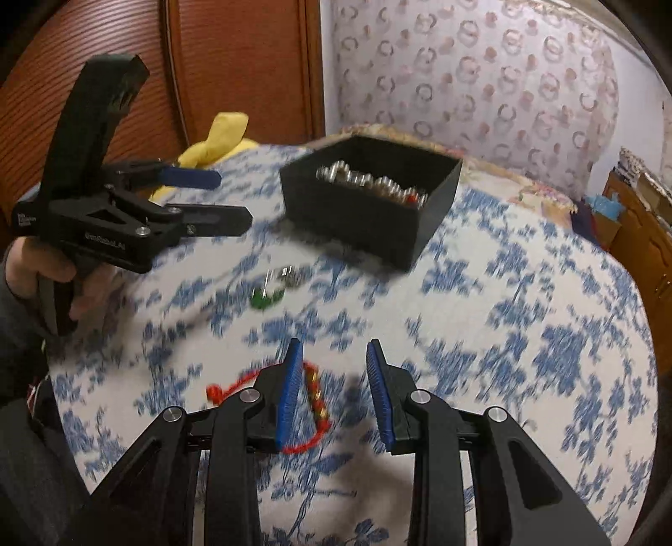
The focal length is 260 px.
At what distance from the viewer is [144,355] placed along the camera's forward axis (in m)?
0.149

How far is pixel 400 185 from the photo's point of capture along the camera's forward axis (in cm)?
27.2

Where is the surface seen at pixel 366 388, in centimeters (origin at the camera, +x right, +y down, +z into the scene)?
(1.8, 5.9, 13.5)

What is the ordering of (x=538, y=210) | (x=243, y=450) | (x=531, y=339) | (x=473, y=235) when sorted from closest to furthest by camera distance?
(x=243, y=450)
(x=531, y=339)
(x=473, y=235)
(x=538, y=210)

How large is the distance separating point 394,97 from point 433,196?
209.7cm

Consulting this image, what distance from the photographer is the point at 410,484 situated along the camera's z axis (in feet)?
0.315

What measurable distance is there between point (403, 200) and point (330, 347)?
15.4 cm

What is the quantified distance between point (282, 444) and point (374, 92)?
91.22 inches

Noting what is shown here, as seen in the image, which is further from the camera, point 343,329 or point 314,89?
point 314,89

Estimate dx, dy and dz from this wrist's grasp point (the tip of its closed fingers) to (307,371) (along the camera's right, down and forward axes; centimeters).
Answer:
(-1.7, 1.4, 1.3)

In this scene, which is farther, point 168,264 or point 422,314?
point 168,264

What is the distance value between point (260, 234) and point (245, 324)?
99mm

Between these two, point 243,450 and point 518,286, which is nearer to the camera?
point 243,450

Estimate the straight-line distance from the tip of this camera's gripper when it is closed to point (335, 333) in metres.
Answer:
0.032

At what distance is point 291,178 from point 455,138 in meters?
2.019

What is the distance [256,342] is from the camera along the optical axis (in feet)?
0.517

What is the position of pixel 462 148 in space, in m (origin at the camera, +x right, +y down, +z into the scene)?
(1.003, -1.053, 1.654)

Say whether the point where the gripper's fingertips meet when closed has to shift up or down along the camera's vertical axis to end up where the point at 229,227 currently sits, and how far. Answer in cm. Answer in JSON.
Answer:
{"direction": "up", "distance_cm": 6.9}

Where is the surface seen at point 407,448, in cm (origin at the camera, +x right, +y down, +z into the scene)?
(2.2, 5.0, 6.4)

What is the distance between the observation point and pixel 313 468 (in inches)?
4.16

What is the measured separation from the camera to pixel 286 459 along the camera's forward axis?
109 millimetres

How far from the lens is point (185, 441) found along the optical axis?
54mm

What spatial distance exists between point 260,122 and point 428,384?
3.880ft

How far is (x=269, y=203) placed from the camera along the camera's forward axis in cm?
27.3

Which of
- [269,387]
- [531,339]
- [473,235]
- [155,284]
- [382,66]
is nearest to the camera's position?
[269,387]

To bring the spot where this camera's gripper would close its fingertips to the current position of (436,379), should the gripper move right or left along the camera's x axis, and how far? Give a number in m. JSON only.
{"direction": "right", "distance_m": 0.058}

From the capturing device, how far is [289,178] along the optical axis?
20.3 centimetres
